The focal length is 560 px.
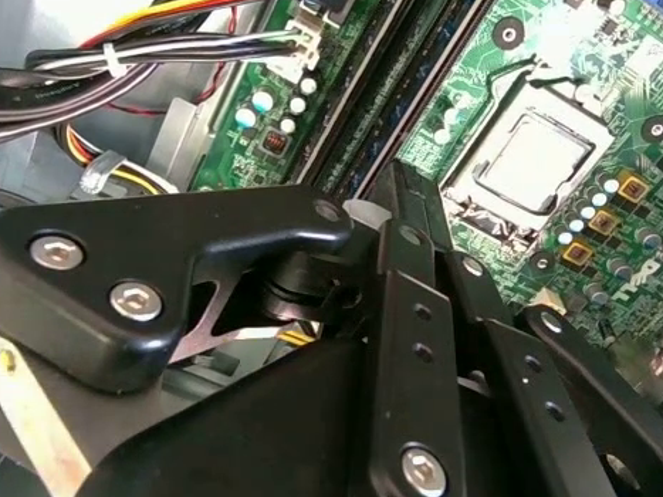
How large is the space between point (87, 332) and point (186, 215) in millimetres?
32

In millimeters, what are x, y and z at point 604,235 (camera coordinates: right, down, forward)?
(122, -6, 244)

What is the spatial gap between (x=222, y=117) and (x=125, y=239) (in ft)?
0.52

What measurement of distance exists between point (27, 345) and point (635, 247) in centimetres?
25.0

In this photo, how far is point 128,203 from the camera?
0.303 feet

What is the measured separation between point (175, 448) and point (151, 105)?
204 mm

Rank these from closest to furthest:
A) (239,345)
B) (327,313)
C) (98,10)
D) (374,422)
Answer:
(374,422) → (327,313) → (98,10) → (239,345)

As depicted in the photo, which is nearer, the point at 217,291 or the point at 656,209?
the point at 217,291

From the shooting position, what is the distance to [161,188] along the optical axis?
0.757ft

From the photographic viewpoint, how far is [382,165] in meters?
0.23

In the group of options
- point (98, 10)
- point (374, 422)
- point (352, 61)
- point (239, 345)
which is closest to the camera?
point (374, 422)

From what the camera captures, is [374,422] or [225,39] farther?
[225,39]

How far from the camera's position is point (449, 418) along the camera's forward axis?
0.244 ft

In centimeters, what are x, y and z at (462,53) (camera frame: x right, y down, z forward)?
(4.9, -7.3, 20.5)

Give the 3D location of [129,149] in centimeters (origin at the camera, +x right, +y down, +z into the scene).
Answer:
(-8.8, -4.3, 25.0)

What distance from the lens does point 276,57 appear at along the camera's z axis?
0.18 meters

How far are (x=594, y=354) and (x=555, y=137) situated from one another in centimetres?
12.5

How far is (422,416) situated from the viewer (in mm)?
73

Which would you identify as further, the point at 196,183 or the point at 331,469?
the point at 196,183

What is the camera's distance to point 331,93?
21.0 cm

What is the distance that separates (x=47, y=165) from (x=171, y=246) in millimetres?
145

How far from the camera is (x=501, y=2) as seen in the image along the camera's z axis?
19.7 centimetres

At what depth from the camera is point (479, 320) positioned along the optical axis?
0.11 m
